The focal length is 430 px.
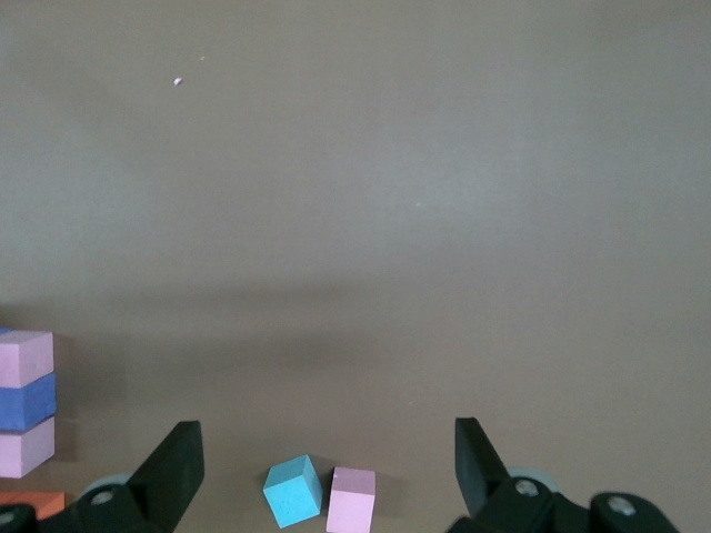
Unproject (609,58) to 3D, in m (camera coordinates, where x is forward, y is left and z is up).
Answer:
(0.560, -0.330, 0.277)

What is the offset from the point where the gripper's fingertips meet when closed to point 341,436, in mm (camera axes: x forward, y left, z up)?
(462, 14, -186)

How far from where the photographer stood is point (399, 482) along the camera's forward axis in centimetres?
63.0

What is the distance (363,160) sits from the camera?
58.5cm

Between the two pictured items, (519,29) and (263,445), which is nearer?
(519,29)

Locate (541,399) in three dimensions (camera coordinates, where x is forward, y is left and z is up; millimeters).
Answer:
(609, -261, -187)

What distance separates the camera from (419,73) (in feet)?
1.873

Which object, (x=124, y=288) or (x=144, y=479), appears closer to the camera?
(x=144, y=479)

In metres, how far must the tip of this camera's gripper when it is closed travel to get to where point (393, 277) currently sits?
0.442

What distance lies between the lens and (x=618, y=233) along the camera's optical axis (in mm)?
582

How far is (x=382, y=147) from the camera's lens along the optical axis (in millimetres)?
582

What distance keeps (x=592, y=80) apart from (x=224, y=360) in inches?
24.97

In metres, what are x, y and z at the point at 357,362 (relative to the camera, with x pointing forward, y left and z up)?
(0.613, 0.002, -0.134)

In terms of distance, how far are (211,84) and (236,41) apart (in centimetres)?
6.6

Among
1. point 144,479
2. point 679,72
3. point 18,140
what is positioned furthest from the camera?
point 18,140

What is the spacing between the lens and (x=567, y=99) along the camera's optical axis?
567 mm

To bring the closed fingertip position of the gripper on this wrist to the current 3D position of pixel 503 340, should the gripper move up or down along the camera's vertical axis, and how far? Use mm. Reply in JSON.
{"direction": "down", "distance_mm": 41}

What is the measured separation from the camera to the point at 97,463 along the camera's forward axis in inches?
25.41

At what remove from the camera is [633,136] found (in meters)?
0.568

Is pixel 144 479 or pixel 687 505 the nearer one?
pixel 144 479

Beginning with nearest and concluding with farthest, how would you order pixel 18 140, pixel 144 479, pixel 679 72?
pixel 144 479 → pixel 679 72 → pixel 18 140

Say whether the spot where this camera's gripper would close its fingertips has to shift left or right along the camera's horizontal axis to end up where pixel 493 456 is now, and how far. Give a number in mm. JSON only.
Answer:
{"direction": "right", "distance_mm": 49}

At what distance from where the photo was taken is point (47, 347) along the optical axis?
61.5 centimetres

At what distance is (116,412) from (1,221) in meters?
0.321

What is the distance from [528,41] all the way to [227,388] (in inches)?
24.93

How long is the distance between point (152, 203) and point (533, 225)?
1.739 ft

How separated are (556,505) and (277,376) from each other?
0.556 metres
